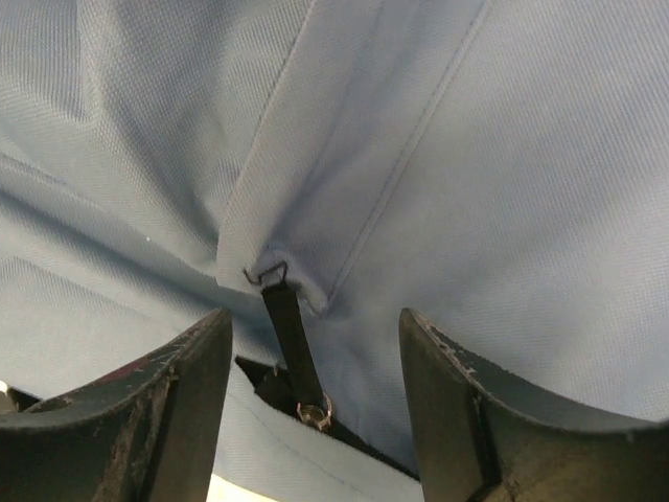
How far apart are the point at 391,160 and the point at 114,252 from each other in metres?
0.105

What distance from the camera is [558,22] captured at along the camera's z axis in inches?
5.53

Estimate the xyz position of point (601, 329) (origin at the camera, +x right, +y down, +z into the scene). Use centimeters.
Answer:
(8.6, 2.6, 14.6)

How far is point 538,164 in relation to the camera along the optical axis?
147mm

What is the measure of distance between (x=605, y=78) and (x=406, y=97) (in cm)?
6.1

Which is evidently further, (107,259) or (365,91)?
(107,259)

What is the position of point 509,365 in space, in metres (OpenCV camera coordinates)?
(0.061, 0.040, 0.156)

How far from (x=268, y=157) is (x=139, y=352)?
0.096m

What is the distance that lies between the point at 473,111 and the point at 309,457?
0.135 meters

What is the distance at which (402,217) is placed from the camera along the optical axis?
15.8 cm

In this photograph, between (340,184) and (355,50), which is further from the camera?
(340,184)

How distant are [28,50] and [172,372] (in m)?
0.100

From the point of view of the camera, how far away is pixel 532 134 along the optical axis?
14.6cm

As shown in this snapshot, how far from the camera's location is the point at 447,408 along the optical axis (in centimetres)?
9.2

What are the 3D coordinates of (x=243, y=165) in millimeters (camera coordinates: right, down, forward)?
(-27, -25, 134)

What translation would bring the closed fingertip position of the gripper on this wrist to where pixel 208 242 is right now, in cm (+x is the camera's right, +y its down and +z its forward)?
(-3.6, -2.4, 0.1)

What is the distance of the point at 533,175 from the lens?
14.8 cm

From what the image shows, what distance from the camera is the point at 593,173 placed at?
0.143m

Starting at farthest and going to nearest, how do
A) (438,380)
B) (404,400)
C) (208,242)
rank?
(404,400)
(208,242)
(438,380)

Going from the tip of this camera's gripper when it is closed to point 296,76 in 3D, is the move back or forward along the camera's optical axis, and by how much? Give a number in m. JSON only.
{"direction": "back", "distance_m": 0.023}

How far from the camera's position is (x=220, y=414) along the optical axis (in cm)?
12.6

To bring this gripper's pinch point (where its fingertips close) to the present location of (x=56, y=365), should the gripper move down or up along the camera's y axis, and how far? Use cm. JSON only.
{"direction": "down", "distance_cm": 2.4}

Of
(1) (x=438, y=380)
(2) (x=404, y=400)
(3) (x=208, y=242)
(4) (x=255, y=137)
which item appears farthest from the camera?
(2) (x=404, y=400)

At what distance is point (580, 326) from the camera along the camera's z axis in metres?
0.148

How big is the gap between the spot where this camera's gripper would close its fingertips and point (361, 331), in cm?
3.0

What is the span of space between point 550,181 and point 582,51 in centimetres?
4.0

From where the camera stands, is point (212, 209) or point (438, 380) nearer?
point (438, 380)
